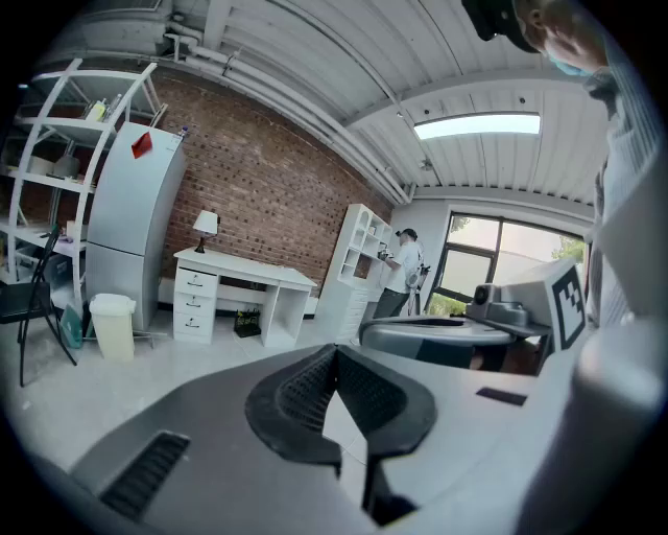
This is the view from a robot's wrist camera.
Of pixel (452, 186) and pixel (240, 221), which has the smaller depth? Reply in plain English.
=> Comparing pixel (452, 186) and pixel (240, 221), the smaller distance from the camera belongs to pixel (240, 221).
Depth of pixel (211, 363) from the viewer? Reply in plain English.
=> Relative to the camera, pixel (211, 363) sits at a depth of 1.0 m.
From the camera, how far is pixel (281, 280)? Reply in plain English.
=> The depth of pixel (281, 280) is 1.4 m.
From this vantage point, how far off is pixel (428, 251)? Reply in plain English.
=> From the lens, pixel (428, 251) is about 2.7 m away.
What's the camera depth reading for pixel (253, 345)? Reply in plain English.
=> The range from the camera to pixel (253, 345) is 1.4 m.
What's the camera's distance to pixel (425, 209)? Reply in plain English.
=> Pixel (425, 209) lies at roughly 2.9 m from the camera.
